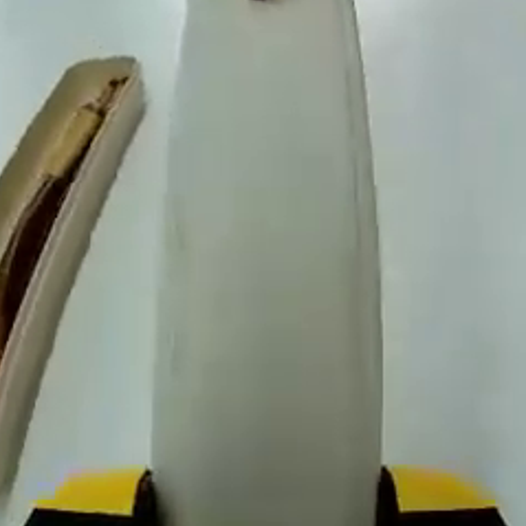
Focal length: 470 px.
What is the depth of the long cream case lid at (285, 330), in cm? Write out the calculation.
Real size ≈ 5.2 cm
Edge pixels: (157, 326), (379, 334)
Size in pixels = √((379 - 157)² + (334 - 326)²) = 222 px
Depth = focal length · real size / size in pixels = 470 · 5.2 / 222 = 11.0 cm
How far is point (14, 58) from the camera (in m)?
0.305
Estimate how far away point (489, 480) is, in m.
0.140
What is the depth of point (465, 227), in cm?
19.6
